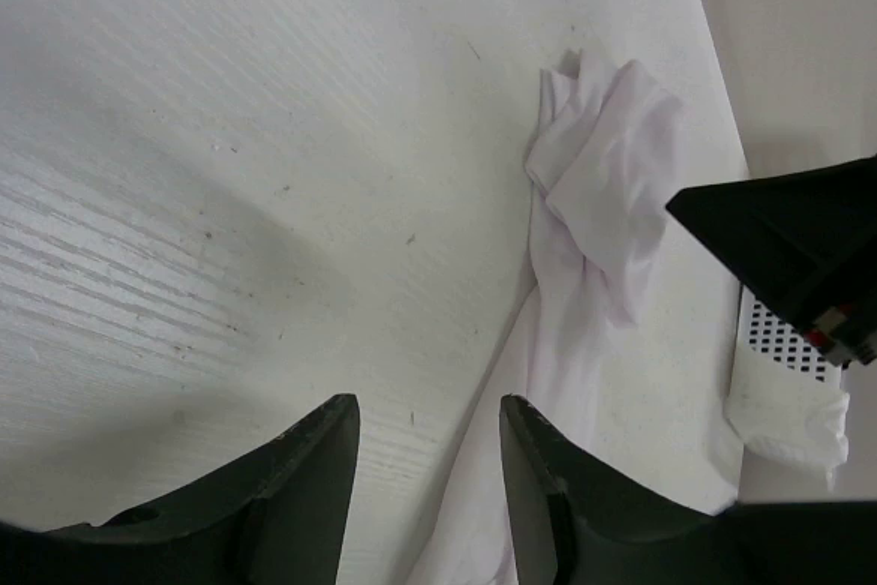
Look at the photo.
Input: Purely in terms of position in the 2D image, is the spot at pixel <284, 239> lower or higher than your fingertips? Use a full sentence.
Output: The spot at pixel <284, 239> is higher in the 2D image.
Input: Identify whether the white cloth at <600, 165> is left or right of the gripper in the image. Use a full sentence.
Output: The white cloth at <600, 165> lies to the gripper's right.
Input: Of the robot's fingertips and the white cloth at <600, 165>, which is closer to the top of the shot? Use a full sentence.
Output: The white cloth at <600, 165> is nearer the top of the shot than the robot's fingertips.
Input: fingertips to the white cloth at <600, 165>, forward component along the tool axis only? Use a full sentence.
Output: The gripper's remaining advance to be level with the white cloth at <600, 165> is 6.5 inches.
